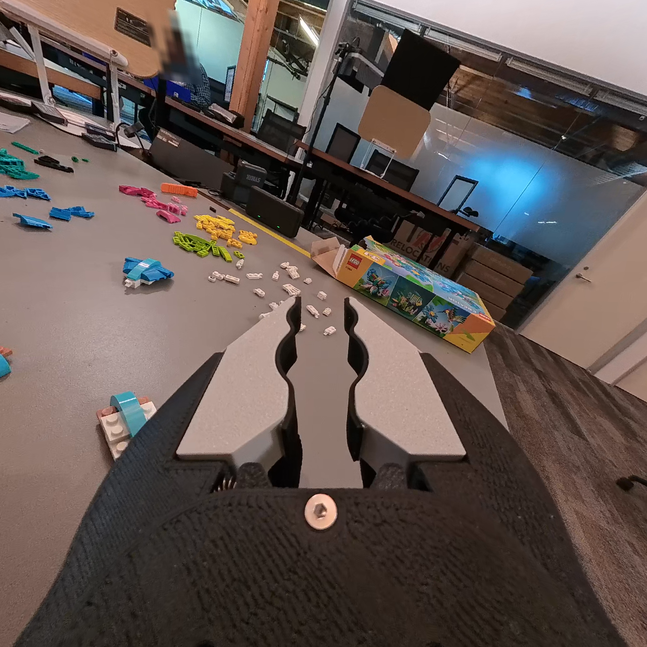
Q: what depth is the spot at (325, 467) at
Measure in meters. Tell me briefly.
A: Maybe 0.18 m.
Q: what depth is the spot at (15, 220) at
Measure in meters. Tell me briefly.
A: Maybe 0.26 m.
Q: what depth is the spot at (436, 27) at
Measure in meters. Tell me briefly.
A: Maybe 2.86 m.
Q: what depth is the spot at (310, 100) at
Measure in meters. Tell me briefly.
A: Maybe 3.54 m.
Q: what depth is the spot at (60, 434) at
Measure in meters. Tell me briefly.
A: Maybe 0.14 m.
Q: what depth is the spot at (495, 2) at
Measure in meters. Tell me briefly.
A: Maybe 2.63 m.
